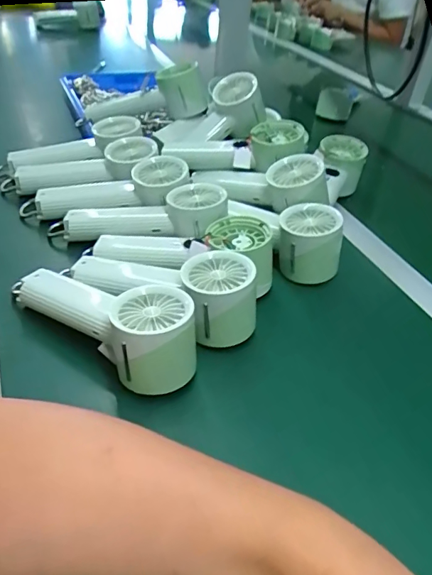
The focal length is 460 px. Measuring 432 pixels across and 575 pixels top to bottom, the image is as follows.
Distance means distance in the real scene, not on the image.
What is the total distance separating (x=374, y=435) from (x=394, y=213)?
0.791m

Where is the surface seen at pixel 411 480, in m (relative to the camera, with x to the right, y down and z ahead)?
(0.206, 0.204, 0.488)

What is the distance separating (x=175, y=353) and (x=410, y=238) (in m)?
1.030

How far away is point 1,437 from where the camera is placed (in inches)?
9.99

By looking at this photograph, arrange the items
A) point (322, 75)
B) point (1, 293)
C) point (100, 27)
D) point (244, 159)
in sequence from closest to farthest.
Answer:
1. point (1, 293)
2. point (244, 159)
3. point (100, 27)
4. point (322, 75)

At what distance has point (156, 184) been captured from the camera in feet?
1.646

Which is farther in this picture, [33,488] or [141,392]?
[141,392]

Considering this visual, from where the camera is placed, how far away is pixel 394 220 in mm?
1174

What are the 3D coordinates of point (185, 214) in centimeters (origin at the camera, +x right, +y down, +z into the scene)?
(-3.1, -7.4, 47.0)

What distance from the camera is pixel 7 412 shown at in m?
0.265

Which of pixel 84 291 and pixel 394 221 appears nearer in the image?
pixel 84 291

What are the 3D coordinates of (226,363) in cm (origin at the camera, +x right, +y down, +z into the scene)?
(0.9, 6.7, 40.8)

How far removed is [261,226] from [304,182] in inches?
2.95

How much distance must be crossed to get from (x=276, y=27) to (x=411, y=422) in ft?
4.380

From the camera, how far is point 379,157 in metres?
1.062

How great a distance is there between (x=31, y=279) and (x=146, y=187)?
0.161m

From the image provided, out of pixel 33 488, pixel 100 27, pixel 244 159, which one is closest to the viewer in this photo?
pixel 33 488

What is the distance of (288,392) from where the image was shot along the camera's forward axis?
46.2 centimetres

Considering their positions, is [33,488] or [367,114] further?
[367,114]

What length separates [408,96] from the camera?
955 mm

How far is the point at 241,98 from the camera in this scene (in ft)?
2.028

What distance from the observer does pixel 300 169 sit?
1.667ft

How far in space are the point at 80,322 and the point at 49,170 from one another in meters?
0.275
